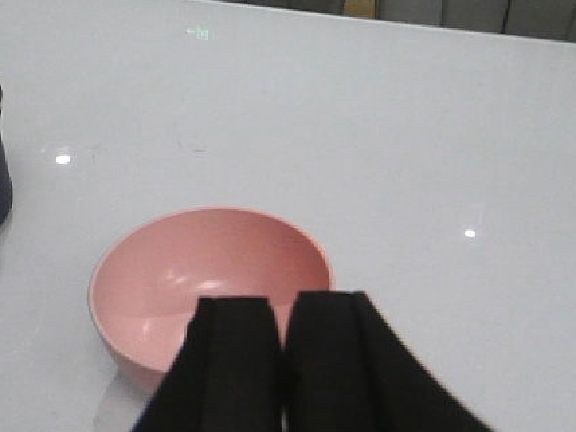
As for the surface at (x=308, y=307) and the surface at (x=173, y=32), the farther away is the surface at (x=173, y=32).
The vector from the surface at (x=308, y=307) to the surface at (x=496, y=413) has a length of 11.7 inches.
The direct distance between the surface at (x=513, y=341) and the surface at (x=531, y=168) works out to 8.4 inches.
